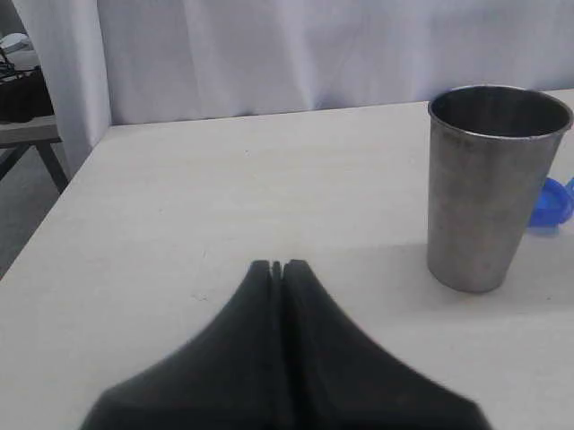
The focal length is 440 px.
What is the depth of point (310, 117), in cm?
65.1
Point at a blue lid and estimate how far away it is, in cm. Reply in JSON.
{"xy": [552, 202], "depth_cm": 42.4}
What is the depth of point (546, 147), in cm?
27.0
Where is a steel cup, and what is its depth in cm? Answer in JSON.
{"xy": [489, 184], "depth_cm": 28.7}
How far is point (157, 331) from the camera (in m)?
0.34
